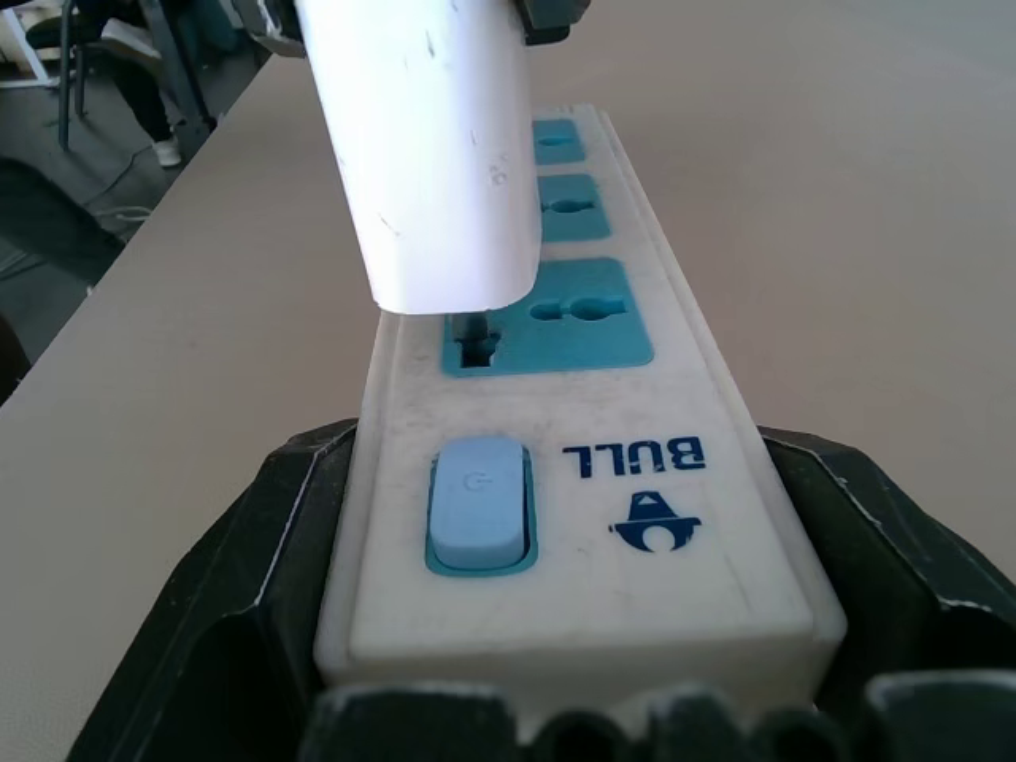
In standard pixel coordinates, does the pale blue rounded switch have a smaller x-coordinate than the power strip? Yes
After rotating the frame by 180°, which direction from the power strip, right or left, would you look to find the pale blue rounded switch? Right
